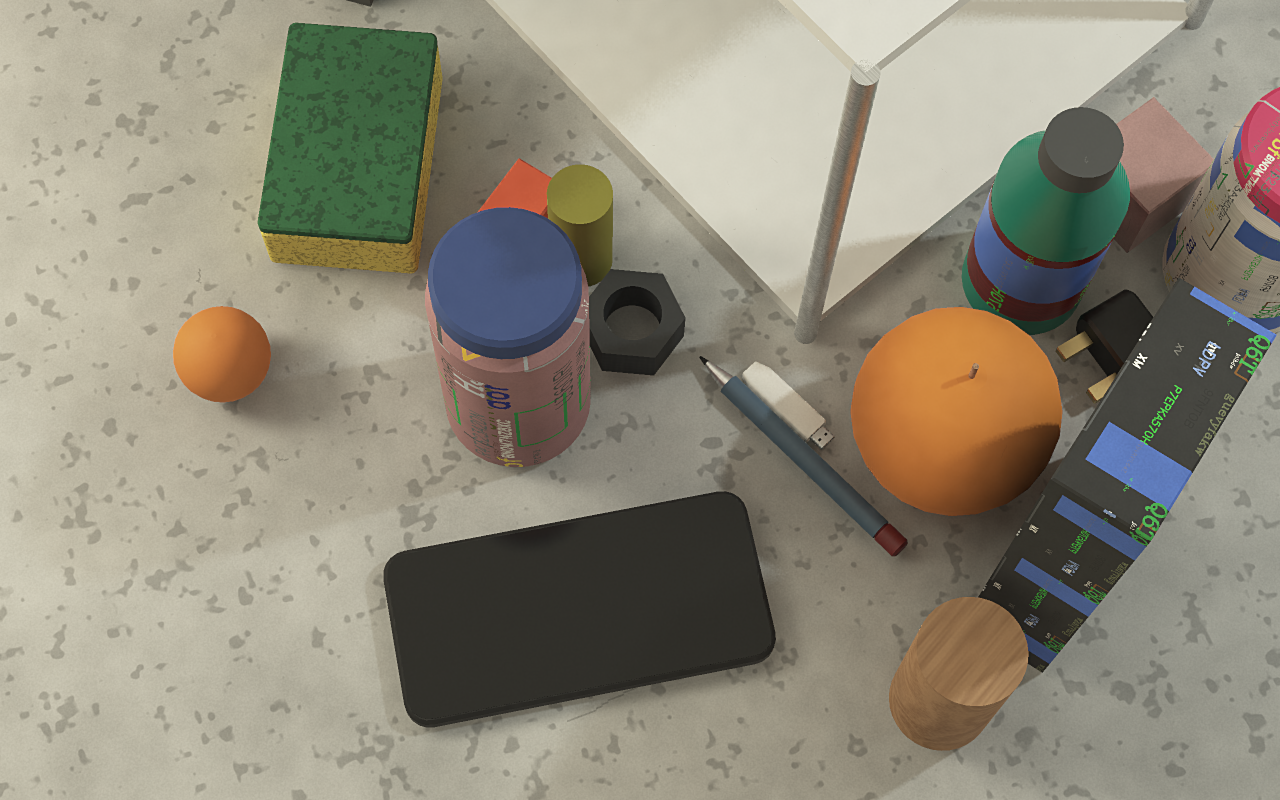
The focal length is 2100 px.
Query: what depth is the jar @ <511, 335> at
Result: ~0.753 m.
Query: How far is the bottle @ <1048, 221> from where the picture was taken?
Result: ~0.811 m.
Query: Could you tell me how far apart the sponge @ <351, 148> and the block @ <1157, 171> really are?
Result: ~0.340 m.
Query: Is it the case that the sponge @ <351, 148> is closer to the camera than pixel <1012, 555>?
Result: No.
Query: Estimate, in the real 3D scene, the distance from the jar @ <511, 335> to the bottle @ <1048, 221>.
Result: ~0.217 m.
Query: What is the true 3D distance from pixel <1240, 166> to pixel <1012, 555>?
Result: ~0.180 m.
